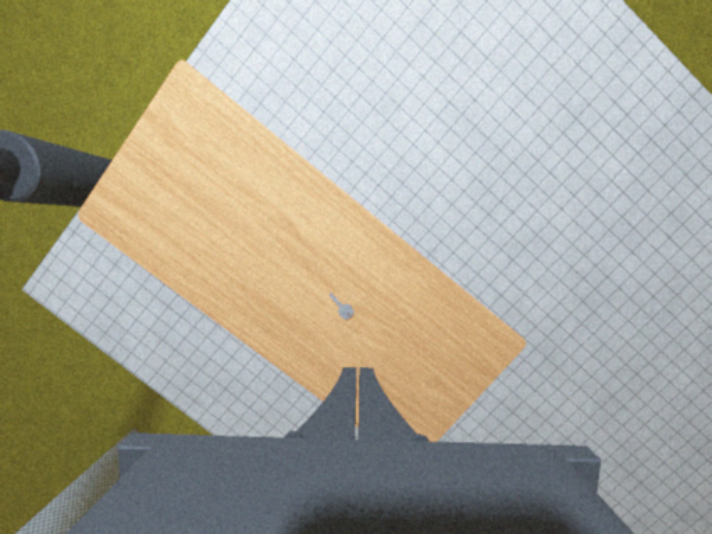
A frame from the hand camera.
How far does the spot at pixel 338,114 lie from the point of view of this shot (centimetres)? 38.1 cm
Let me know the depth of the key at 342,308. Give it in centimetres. 41.0 cm
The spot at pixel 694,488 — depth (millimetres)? 449 mm
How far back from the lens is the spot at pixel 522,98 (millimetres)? 376 mm
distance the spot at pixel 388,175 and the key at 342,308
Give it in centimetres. 19.2 cm
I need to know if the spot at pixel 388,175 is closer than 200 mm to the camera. no
